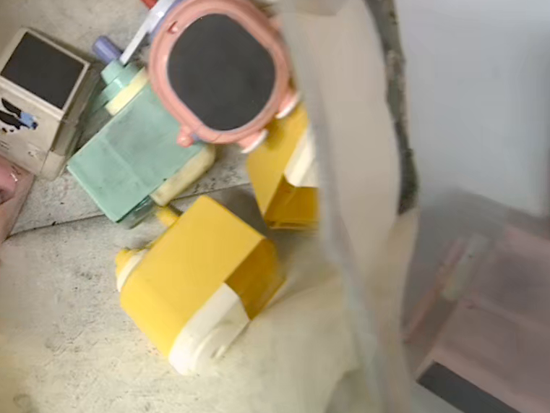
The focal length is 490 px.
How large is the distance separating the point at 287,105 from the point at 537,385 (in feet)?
0.51

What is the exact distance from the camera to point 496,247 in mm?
280

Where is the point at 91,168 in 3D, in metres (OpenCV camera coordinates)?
(-0.115, -0.023, 0.295)

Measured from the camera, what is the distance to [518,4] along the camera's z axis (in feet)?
1.38

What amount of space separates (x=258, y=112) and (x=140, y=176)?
87 mm

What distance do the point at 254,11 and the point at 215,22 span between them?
0.066ft

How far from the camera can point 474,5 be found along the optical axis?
42.3cm

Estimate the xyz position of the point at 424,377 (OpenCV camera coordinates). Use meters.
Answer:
(0.070, 0.082, 0.285)

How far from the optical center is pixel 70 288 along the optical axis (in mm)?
325

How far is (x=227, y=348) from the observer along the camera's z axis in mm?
289

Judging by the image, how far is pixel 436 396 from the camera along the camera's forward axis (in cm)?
29.9

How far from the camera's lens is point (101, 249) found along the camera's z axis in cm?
33.8

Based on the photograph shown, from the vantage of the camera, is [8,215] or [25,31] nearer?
[25,31]

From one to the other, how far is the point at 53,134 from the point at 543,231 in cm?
28.7

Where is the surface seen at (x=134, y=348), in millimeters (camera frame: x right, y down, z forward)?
(-91, 87, 307)

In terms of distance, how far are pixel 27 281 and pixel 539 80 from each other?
36.4cm

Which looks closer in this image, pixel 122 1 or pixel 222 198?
pixel 122 1

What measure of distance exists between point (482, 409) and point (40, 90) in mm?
275

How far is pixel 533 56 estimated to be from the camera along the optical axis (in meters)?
0.40

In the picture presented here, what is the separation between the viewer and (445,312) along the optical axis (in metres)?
0.28
